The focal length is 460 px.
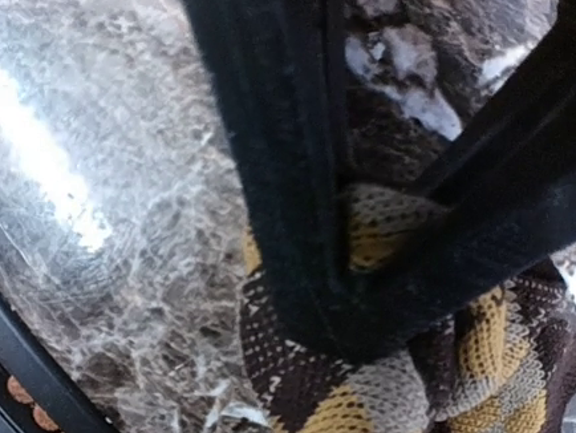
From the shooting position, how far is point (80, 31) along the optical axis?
0.08m

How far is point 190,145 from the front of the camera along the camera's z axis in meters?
0.08

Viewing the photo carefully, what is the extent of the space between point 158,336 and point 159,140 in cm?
3.8

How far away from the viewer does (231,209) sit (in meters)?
0.09

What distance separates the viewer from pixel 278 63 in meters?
0.04

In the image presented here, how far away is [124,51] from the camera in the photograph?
8.1 centimetres

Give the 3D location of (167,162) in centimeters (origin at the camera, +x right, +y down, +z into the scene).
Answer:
(-2.3, -1.0, 8.4)

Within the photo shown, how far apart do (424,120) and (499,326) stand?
0.04m

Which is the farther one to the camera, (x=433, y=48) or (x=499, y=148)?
(x=433, y=48)

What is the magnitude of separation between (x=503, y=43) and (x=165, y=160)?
0.08m

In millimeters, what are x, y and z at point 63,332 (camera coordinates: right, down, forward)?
(-46, 23, 83)

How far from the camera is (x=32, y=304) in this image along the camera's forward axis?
82 mm

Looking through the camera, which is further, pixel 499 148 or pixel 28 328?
pixel 28 328

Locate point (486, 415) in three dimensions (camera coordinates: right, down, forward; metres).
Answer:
(0.041, 0.041, 0.081)

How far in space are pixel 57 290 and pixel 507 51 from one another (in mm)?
111

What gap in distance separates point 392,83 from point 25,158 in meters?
0.07

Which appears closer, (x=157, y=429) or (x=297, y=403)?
(x=297, y=403)

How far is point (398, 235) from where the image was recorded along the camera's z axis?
6.0 cm

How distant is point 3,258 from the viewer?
80 millimetres

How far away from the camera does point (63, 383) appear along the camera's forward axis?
0.274ft
